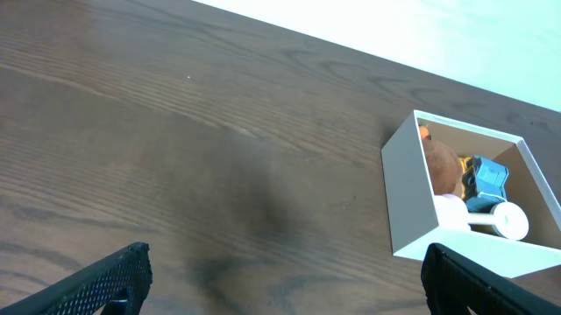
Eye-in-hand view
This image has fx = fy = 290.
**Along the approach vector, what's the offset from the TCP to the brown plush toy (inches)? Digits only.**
10.4

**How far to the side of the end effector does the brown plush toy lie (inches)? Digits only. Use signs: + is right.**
8.4

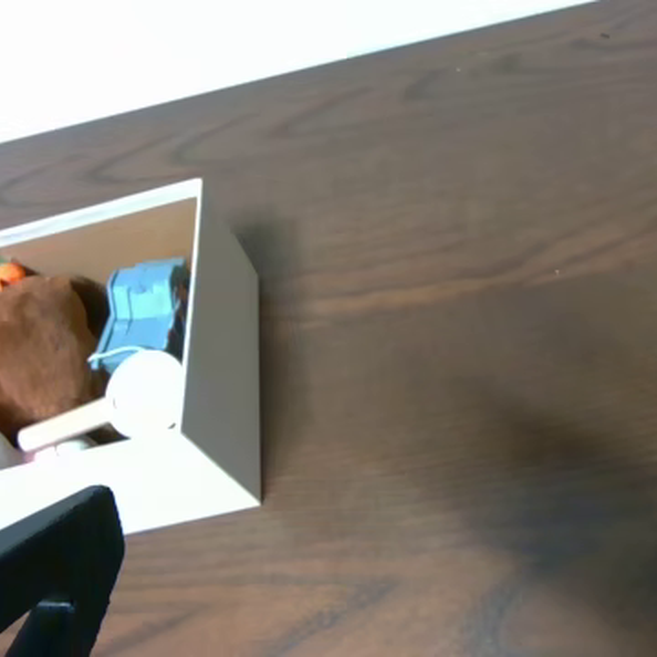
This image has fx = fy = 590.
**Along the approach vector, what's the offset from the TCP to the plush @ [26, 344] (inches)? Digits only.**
9.5

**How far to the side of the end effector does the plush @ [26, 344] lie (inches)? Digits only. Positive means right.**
-8.8

